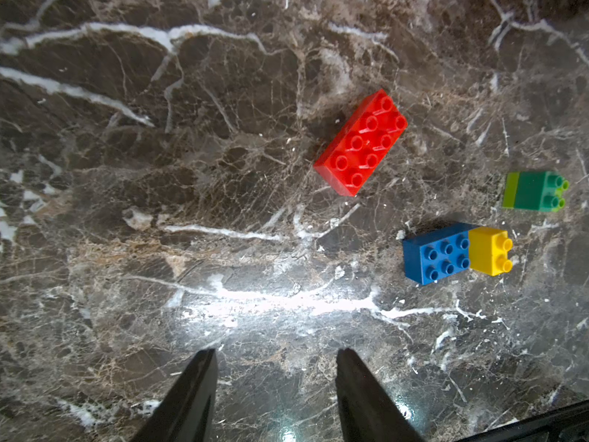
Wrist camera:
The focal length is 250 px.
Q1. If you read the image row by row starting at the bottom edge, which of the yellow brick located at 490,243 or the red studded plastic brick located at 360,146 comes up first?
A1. the yellow brick

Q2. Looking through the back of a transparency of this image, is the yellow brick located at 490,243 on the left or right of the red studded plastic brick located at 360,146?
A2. left

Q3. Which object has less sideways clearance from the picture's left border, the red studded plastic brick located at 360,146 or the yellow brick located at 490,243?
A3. the red studded plastic brick

